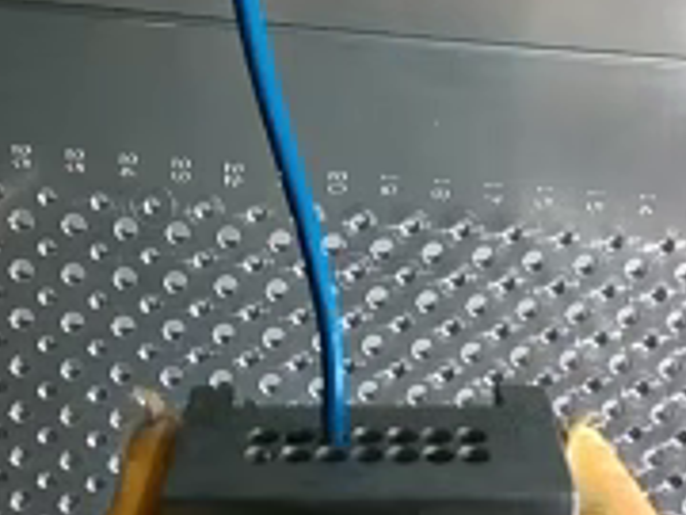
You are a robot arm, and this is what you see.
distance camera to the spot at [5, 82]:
430 mm
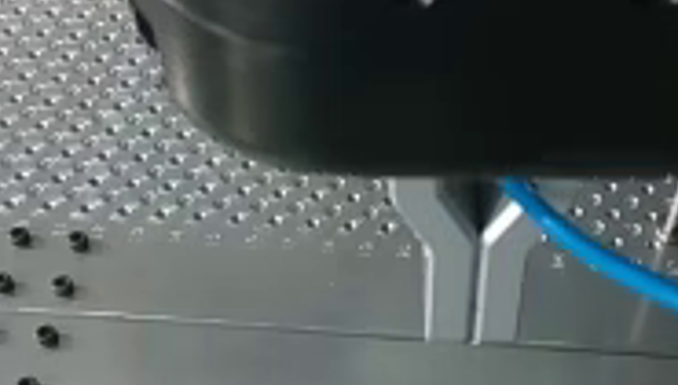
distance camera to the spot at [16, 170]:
617 mm
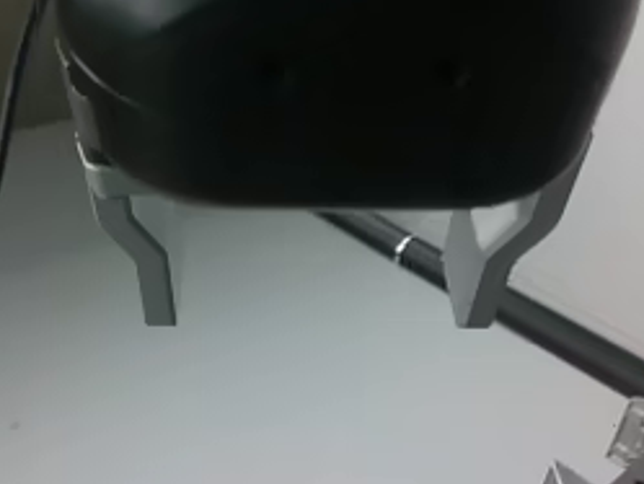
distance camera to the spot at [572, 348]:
581 mm
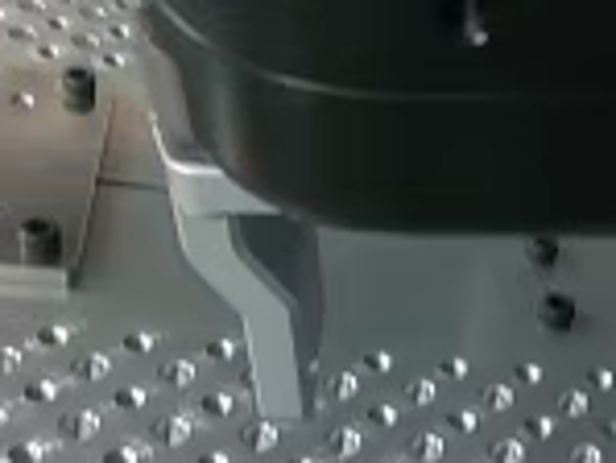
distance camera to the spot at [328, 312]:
334 mm
